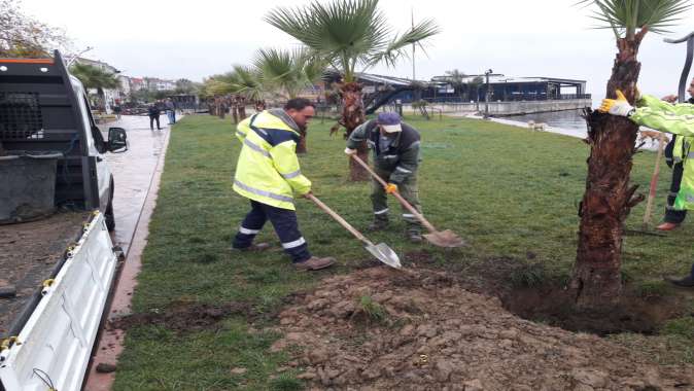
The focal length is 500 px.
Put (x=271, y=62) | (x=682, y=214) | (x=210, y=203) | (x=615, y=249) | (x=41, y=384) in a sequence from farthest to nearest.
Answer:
1. (x=271, y=62)
2. (x=210, y=203)
3. (x=682, y=214)
4. (x=615, y=249)
5. (x=41, y=384)

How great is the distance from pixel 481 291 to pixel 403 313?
90 centimetres

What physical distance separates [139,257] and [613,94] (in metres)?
4.61

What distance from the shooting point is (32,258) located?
3.30m

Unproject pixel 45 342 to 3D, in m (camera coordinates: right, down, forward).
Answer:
(-1.33, 0.65, 2.21)

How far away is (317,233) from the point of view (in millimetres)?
6035

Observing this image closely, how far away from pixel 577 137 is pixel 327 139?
8.81 metres

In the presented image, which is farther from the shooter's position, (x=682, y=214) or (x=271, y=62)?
(x=271, y=62)

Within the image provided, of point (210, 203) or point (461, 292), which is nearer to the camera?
point (461, 292)

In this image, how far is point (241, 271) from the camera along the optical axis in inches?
189

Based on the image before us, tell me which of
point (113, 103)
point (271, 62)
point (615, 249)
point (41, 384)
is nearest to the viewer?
point (41, 384)

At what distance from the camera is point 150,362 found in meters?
3.19

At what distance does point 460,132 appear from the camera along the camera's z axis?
20547mm

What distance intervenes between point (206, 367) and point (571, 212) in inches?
211

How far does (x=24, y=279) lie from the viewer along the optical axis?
2902mm

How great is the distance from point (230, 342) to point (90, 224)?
1400mm

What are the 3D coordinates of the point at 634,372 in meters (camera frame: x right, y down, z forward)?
(1.60, 0.99, 2.79)

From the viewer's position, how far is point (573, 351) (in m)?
2.97

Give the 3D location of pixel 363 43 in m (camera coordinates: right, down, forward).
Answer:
(0.27, -2.42, 8.00)

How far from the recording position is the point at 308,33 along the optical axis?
7.74 m

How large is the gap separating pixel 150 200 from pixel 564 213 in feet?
20.8

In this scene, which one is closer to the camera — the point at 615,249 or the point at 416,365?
the point at 416,365

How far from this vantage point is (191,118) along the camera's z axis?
37.6 meters
